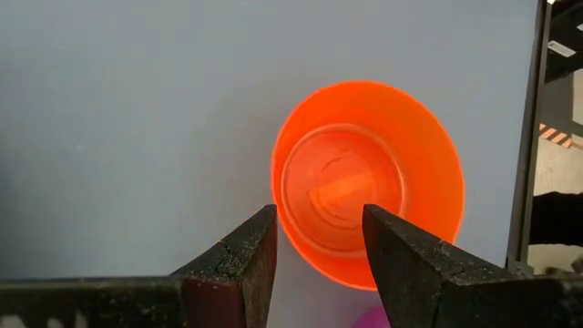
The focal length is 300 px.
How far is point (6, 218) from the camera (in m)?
0.142
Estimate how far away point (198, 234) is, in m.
0.162
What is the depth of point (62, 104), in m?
0.160
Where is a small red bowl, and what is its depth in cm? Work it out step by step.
Location: (370, 182)
Edge pixels: (283, 228), (445, 129)
Size in pixels = √((445 - 283)² + (228 - 129)²) = 190 px
Actual size ≈ 11.3 cm
Depth = focal length · actual size / size in pixels = 300 · 11.3 / 190 = 17.8 cm
